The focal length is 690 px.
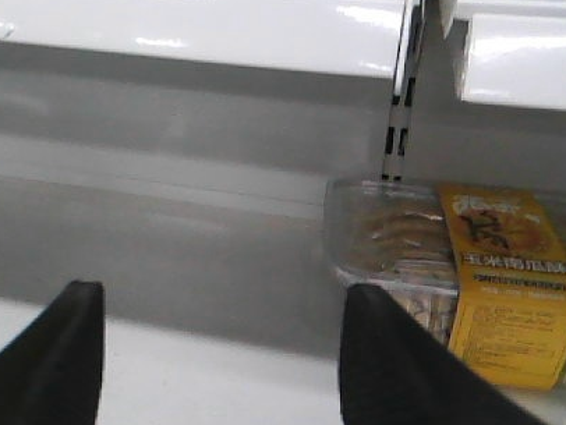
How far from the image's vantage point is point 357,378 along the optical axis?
11.5 cm

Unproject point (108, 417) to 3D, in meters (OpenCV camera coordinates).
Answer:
(-0.116, 0.135, 0.461)

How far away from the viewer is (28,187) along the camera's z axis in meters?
0.74

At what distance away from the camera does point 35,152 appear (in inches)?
29.05

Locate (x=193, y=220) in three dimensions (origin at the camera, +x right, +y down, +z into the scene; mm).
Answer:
(-90, 9, 693)

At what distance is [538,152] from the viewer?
62.0 cm

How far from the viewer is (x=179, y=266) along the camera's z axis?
62.2cm

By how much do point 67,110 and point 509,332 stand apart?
1.566 feet

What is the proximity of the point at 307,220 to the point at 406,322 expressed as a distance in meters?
0.59

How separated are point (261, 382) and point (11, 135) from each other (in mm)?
421

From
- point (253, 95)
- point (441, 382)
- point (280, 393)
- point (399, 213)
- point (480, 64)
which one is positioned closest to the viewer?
point (441, 382)

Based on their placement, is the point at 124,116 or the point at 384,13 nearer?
the point at 384,13

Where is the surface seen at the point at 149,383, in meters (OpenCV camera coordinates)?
(-0.093, 0.120, 0.489)

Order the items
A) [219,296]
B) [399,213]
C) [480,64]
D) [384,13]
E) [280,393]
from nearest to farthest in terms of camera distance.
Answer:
[480,64] → [384,13] → [280,393] → [399,213] → [219,296]

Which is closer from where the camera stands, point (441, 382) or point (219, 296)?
point (441, 382)

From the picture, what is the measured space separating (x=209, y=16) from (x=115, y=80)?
445 mm

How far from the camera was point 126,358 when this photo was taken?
51.1 cm

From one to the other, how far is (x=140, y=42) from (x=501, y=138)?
0.43 meters

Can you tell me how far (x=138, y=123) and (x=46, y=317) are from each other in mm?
613

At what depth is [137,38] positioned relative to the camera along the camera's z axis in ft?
0.87

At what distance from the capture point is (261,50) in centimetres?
25.7

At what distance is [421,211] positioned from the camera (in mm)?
542
